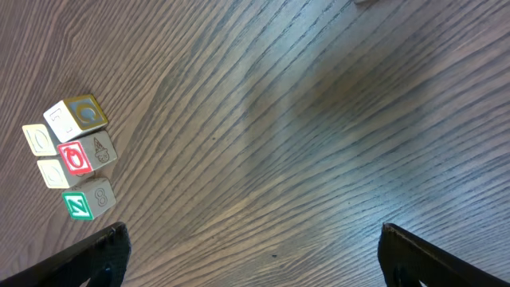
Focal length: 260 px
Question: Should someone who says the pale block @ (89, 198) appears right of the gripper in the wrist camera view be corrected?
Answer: yes

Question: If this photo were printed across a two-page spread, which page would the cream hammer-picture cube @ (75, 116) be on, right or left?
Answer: left

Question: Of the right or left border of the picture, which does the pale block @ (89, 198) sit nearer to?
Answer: left

